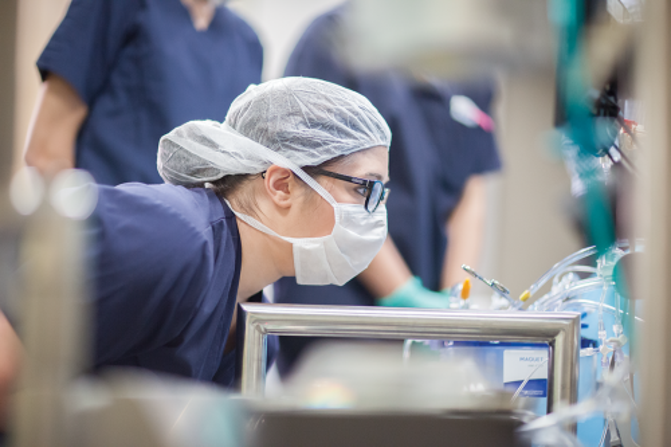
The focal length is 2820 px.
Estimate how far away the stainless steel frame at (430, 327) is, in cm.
304.2
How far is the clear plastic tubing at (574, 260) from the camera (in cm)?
318.5
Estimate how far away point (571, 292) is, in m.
3.149
